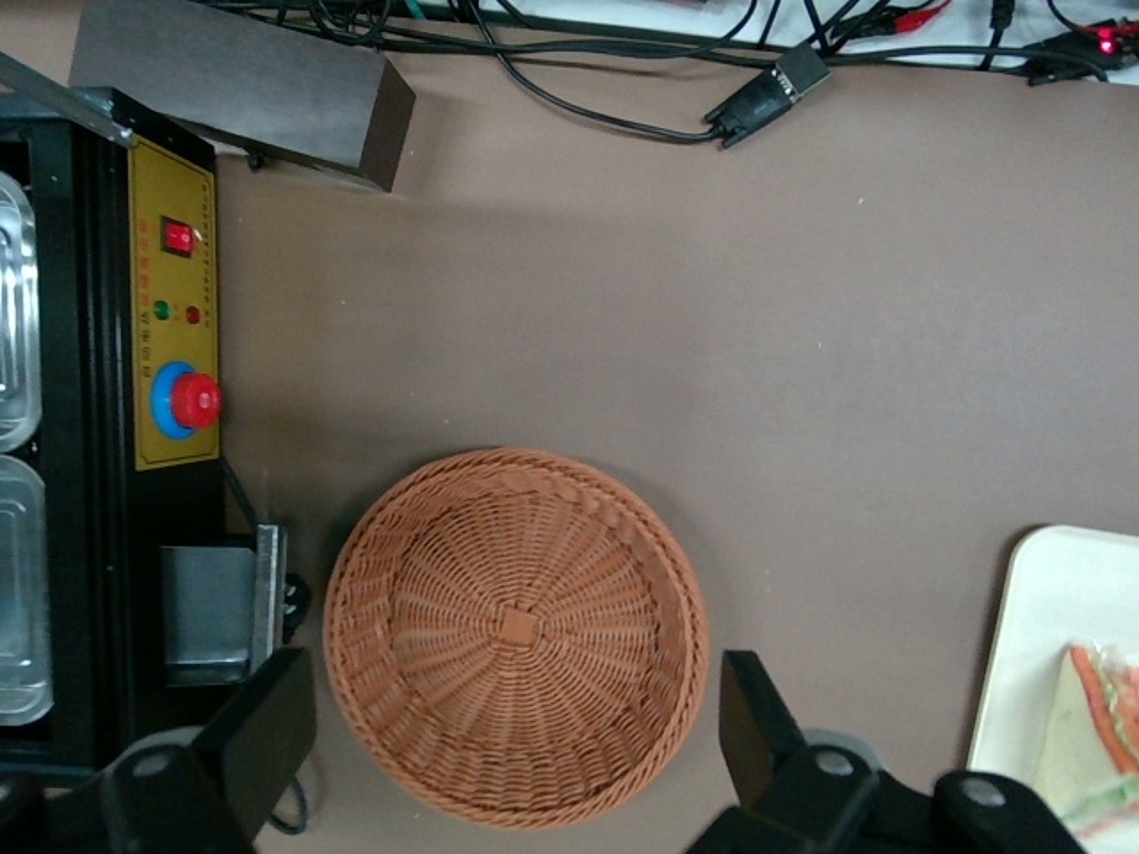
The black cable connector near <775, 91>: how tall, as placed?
2.0cm
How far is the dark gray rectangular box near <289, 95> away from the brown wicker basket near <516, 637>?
43.6cm
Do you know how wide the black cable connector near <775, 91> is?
3.4cm
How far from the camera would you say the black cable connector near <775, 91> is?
50.5cm
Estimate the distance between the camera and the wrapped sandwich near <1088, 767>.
47.9cm
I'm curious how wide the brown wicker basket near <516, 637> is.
28.9cm
